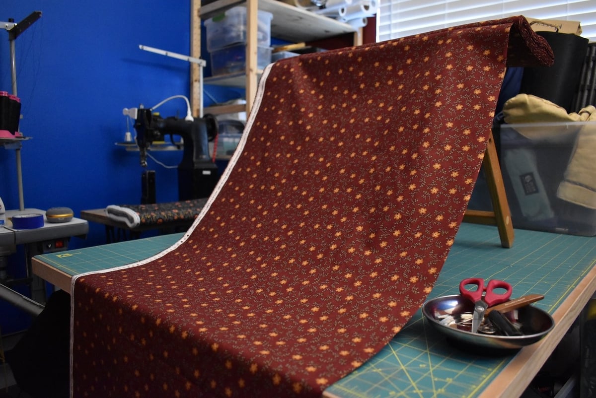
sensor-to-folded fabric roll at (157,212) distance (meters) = 1.64
